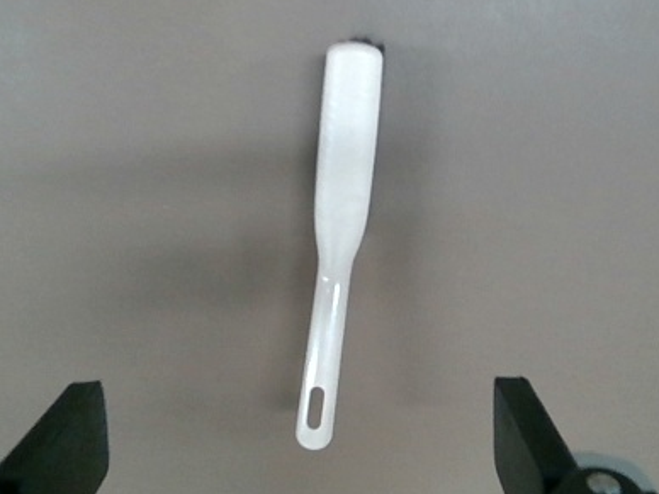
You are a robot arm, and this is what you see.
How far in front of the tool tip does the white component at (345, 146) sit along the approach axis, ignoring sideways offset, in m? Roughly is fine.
0.30

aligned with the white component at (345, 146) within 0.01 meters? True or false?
false

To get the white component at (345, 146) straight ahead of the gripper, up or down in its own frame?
up

